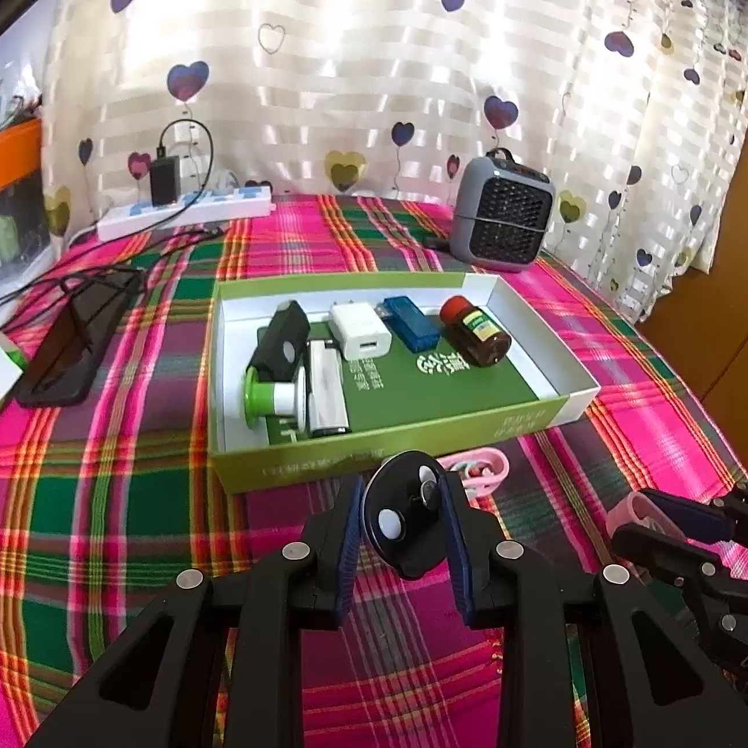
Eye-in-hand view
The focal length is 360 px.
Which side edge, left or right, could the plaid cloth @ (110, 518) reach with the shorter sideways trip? Left.
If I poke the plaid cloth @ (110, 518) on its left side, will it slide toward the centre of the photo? Yes.
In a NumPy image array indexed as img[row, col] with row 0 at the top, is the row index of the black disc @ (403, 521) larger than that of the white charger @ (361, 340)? Yes.
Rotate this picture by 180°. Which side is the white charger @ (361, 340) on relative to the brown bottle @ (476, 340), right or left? Right.
